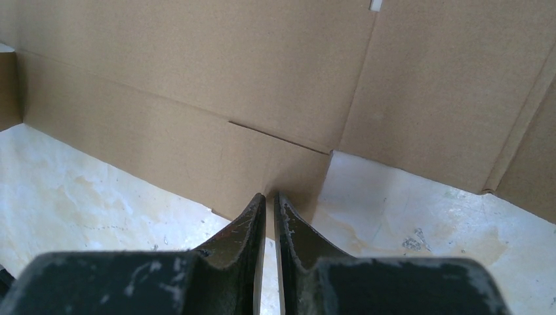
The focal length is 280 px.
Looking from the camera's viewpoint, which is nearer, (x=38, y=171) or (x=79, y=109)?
(x=79, y=109)

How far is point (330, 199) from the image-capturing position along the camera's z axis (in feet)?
0.46

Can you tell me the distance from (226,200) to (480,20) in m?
0.14

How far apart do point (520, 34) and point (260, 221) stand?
0.394 feet

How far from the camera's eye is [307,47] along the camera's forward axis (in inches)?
4.98

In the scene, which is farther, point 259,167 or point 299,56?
point 259,167

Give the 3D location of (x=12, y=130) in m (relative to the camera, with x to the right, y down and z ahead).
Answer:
(-0.231, -0.025, 0.243)

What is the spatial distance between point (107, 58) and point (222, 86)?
0.286 ft

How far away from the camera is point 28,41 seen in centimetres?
20.2

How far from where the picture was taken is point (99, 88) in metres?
0.18

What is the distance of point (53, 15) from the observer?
0.610 ft

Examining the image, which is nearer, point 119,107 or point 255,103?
point 255,103

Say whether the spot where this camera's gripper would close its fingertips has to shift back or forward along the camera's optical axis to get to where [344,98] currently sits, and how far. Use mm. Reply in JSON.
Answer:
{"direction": "back", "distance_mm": 23}

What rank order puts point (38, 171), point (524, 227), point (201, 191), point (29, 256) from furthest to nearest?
point (29, 256), point (38, 171), point (201, 191), point (524, 227)

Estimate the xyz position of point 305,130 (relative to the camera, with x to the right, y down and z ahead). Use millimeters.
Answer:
(13, -14, 137)

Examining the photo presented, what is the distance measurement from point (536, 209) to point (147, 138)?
198 millimetres

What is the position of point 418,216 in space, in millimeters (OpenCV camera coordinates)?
(63, 25, 126)

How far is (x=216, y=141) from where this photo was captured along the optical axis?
0.519 feet

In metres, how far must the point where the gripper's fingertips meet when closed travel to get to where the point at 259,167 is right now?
0.02

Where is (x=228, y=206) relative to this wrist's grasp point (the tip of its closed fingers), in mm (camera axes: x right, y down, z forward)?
(-25, 7, 17)

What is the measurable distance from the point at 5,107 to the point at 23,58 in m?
0.04

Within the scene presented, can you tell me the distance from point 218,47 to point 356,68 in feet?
0.23

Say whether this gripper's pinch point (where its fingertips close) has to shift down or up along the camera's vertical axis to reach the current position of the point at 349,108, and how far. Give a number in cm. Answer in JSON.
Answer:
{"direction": "up", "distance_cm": 4.3}

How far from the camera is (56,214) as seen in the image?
0.813ft

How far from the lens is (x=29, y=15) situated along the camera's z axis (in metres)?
0.20

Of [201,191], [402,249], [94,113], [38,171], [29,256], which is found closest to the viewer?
[402,249]

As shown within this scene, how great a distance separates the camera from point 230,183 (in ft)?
0.53
